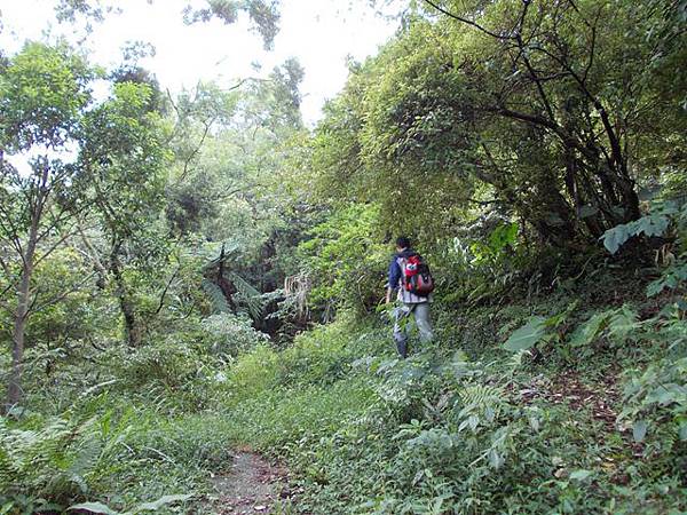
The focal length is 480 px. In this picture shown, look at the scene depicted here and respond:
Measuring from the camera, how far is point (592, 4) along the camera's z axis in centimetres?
452

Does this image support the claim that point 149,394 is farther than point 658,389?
Yes

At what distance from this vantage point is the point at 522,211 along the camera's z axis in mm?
5562

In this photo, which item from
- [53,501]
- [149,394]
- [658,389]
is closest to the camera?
[658,389]

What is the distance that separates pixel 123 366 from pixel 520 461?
21.0 feet

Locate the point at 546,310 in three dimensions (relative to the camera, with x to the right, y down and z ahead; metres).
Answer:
(2.21, 0.58, 5.20)

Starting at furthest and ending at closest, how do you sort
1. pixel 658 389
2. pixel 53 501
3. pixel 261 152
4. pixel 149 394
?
pixel 261 152
pixel 149 394
pixel 53 501
pixel 658 389

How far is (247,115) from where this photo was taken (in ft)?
70.7

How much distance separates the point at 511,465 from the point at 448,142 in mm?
3021

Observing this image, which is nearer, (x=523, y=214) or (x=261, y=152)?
(x=523, y=214)

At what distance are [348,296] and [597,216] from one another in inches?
200

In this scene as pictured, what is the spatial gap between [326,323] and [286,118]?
30.2ft

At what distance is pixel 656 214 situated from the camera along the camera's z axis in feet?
11.2

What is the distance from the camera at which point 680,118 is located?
486 centimetres

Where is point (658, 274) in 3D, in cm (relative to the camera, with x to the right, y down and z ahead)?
(317, 17, 480)

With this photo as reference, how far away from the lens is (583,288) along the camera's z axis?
17.4ft

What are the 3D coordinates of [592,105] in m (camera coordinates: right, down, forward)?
(2.75, -1.67, 5.27)

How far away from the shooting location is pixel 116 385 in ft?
23.8

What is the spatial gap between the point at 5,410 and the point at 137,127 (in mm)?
3806

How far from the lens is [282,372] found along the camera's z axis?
805 centimetres

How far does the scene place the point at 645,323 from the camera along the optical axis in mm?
3090

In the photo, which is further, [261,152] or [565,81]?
[261,152]

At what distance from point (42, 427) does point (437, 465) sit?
3.20 metres
